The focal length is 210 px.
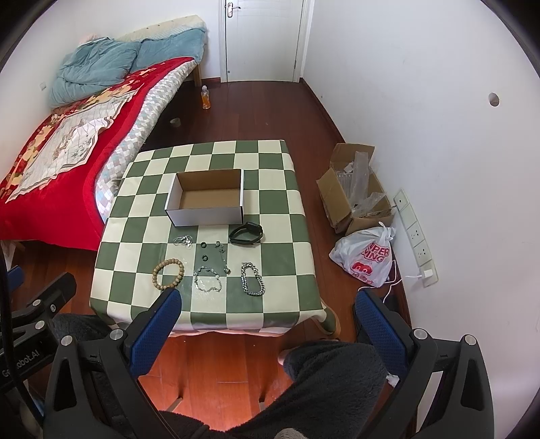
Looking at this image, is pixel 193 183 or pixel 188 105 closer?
pixel 193 183

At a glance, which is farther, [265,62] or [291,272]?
[265,62]

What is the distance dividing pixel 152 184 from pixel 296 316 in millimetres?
546

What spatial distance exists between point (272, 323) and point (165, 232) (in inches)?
13.26

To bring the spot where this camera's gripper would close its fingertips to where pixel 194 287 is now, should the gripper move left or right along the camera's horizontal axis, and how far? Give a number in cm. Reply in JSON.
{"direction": "left", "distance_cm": 16.2}

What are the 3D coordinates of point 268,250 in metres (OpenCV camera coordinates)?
(-0.001, 0.047, 0.476)

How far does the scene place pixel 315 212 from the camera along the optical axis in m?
1.094

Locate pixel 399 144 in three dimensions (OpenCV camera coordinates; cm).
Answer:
(60.8, -39.5, 77.2)

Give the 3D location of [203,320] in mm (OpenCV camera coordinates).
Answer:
(-135, 188, 387)

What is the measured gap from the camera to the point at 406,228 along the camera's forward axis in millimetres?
788

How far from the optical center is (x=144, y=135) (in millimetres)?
753

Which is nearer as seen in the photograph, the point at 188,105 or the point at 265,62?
the point at 188,105

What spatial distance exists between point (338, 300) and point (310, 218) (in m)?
0.439

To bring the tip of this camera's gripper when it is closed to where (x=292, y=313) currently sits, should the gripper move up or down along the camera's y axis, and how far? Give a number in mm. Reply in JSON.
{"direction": "down", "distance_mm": 137}

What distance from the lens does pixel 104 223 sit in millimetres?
571

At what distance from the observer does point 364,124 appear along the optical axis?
3.390ft

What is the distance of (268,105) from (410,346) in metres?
2.010

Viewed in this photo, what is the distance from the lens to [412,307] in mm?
722

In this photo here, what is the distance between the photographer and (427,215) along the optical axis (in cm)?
65.8

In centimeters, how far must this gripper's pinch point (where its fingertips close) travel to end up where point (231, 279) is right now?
32.4

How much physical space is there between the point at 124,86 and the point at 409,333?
6.287 feet

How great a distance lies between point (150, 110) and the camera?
0.825 m

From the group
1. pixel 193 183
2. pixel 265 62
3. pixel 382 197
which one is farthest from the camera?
pixel 265 62

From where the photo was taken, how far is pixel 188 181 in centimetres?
51.8

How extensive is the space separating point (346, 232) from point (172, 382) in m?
1.018

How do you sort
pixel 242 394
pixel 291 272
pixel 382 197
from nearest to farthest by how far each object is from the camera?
1. pixel 291 272
2. pixel 242 394
3. pixel 382 197

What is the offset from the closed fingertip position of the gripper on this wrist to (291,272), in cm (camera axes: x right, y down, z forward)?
(4.9, 5.8, 32.2)
